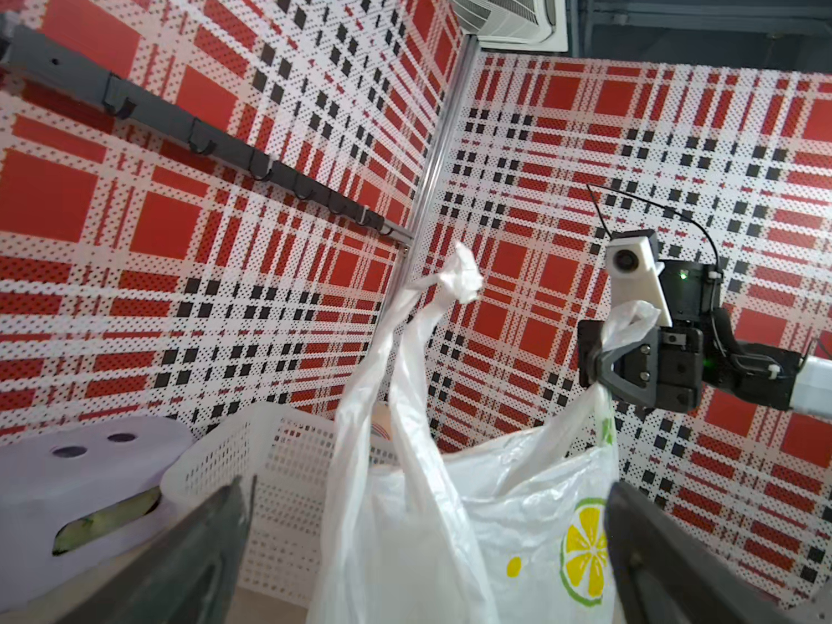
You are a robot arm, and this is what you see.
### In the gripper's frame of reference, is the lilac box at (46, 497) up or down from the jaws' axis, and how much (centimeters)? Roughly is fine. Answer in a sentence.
Shift 21 centimeters down.

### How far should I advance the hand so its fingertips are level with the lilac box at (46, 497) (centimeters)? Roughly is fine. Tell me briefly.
16 centimeters from the fingertips.

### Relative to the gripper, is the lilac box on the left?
Yes.

